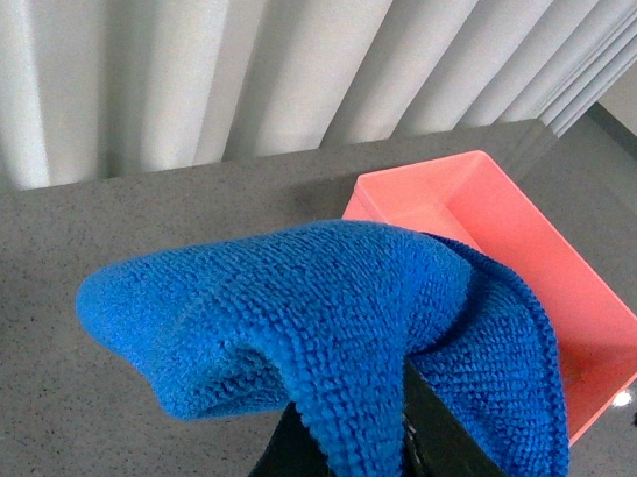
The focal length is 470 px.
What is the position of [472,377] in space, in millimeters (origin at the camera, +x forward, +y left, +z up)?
(105, -35, -32)

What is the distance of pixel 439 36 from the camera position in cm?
63.6

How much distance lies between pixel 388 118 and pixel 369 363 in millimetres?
719

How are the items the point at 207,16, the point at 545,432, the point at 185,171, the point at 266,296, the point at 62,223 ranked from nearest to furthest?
the point at 266,296 → the point at 545,432 → the point at 207,16 → the point at 62,223 → the point at 185,171

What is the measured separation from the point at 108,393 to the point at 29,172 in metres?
0.257

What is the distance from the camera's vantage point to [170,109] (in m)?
0.512

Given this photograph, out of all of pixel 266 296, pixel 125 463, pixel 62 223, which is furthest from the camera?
pixel 62 223

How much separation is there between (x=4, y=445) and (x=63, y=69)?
1.029ft

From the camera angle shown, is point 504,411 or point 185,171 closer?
point 504,411

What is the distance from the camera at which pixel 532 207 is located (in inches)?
24.90

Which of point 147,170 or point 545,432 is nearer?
point 545,432

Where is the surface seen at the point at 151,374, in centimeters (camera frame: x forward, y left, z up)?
(9.3, 3.4, -2.8)

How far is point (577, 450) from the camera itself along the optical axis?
54.4cm

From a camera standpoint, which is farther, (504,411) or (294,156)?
(294,156)

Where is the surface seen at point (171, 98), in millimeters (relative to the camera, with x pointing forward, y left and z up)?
(500, 158, 150)

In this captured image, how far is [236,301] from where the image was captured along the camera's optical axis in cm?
7.7

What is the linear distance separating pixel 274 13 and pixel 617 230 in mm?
793

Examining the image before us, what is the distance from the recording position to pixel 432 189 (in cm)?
67.5

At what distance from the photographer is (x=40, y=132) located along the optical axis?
438mm

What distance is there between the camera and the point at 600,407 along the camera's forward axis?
1.558 ft

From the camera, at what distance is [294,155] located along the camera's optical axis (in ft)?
2.250

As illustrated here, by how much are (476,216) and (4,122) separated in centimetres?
60.2

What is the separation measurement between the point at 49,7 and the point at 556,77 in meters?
0.922
